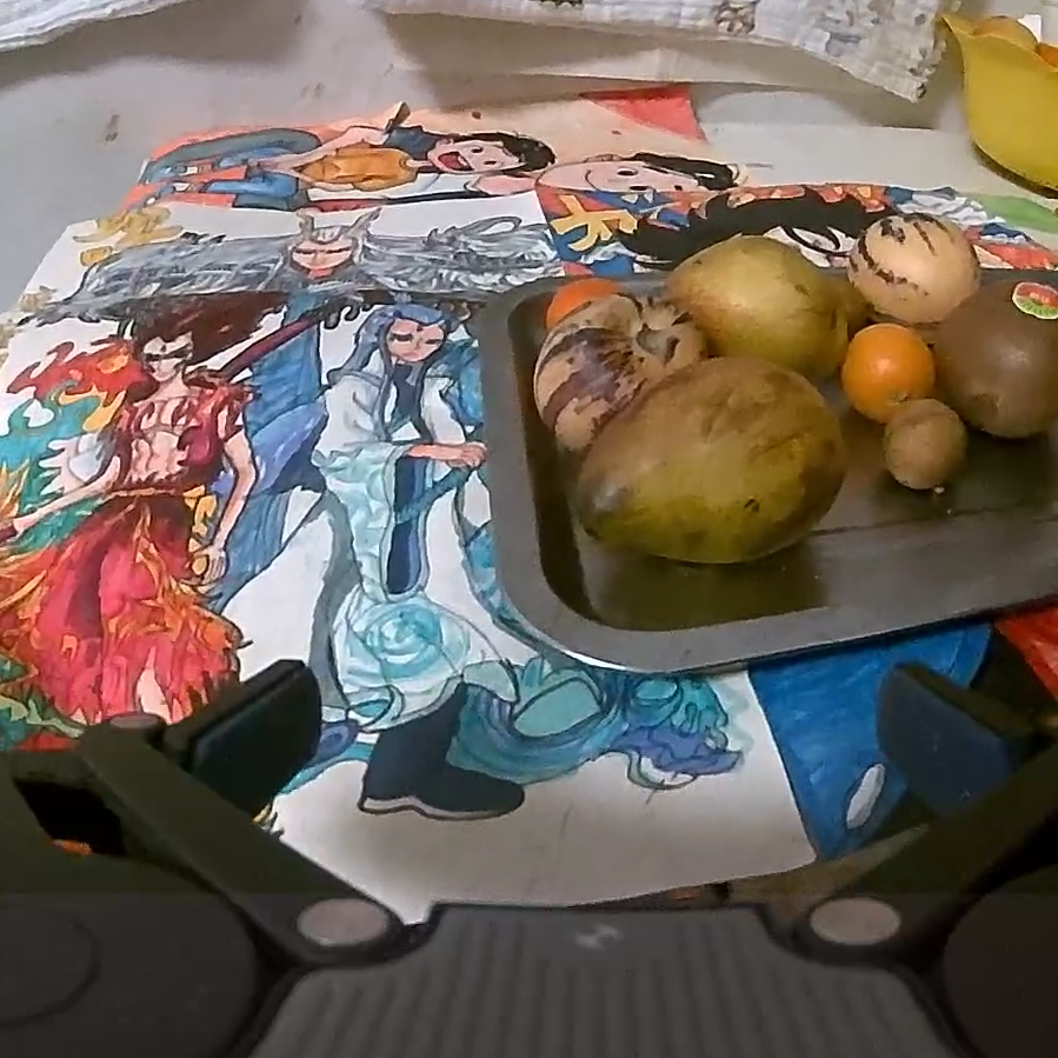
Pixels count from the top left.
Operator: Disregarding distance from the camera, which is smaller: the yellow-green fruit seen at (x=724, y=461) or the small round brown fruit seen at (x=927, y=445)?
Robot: The small round brown fruit.
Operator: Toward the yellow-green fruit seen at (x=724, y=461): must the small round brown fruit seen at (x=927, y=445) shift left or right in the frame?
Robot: Left.
